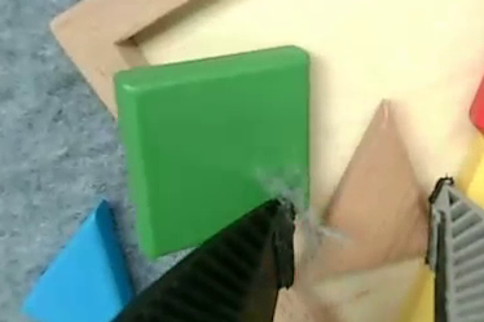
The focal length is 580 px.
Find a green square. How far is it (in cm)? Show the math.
Position in the image: (215, 145)
Endpoints: (126, 166), (308, 139)
Apparent span = sqrt((308 - 126)**2 + (166 - 139)**2) = 184 px
True span ~ 3.5 cm
Distance from the camera = focal length * true span / apparent span = 580 * 3.5 / 184 = 11.0 cm
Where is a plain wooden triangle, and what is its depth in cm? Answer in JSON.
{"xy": [373, 184], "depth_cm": 12.3}
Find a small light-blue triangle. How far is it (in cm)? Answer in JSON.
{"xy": [80, 282], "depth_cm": 13.4}
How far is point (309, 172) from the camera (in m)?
0.128
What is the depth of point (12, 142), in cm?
12.9
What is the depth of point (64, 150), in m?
0.129
